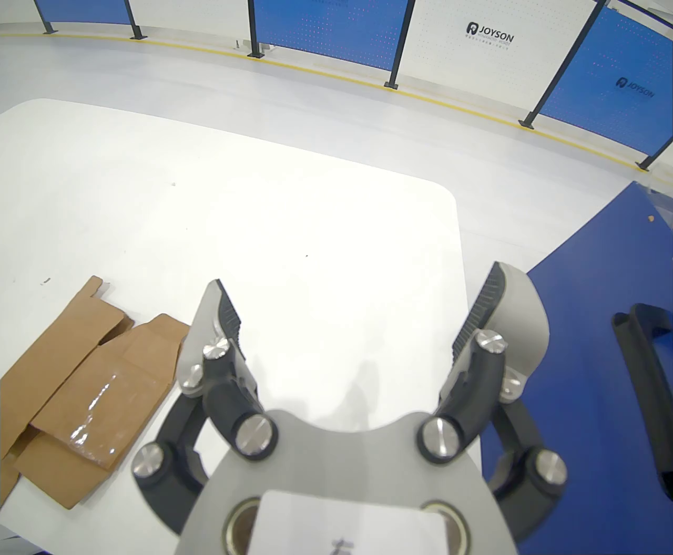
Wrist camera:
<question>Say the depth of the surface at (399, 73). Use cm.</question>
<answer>Maybe 243.0 cm.</answer>
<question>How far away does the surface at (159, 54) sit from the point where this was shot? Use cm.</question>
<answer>Around 236.8 cm.</answer>
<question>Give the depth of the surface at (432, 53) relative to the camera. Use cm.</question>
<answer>Somewhere near 223.6 cm.</answer>
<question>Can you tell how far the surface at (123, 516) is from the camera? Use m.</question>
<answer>Somewhere near 0.169 m.</answer>
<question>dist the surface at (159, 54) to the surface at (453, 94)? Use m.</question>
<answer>approx 3.008 m</answer>
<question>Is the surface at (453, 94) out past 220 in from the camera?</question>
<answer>no</answer>
